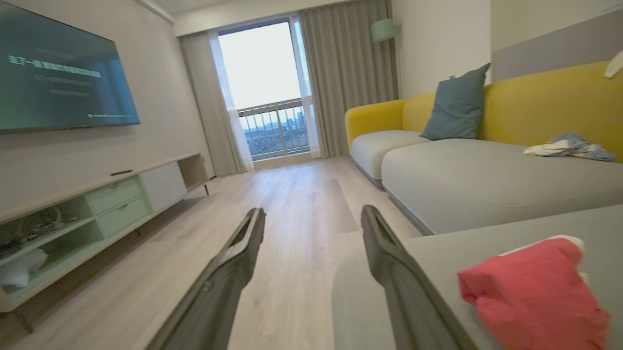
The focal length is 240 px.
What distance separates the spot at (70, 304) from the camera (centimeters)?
112.3 cm.
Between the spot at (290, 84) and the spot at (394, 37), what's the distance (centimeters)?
166.0 cm.
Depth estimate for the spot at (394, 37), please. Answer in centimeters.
345.7 cm.
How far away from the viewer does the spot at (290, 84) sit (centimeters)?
377.2 cm.
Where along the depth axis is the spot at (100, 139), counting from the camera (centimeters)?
182.3 cm.
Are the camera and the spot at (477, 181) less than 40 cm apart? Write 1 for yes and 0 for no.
0
